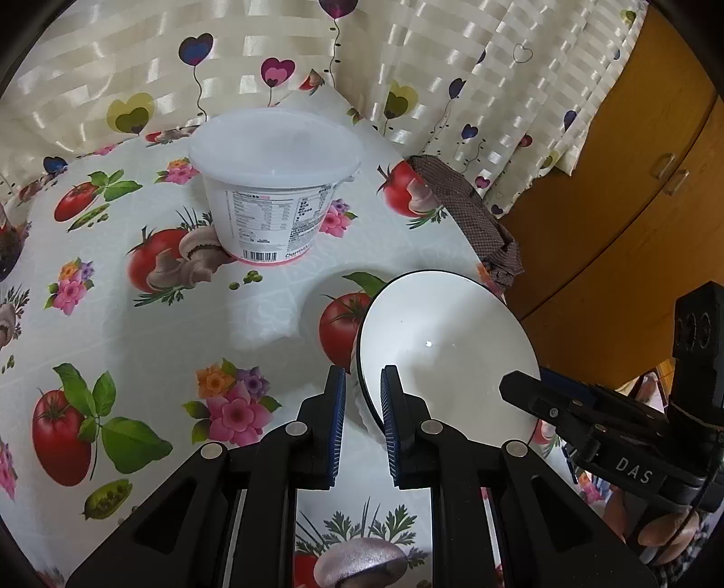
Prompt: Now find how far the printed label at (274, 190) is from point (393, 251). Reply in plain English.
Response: ~5.3 inches

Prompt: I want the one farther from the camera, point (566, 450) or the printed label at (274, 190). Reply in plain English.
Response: Point (566, 450) sits farther back.

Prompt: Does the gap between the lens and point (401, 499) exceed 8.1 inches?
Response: no

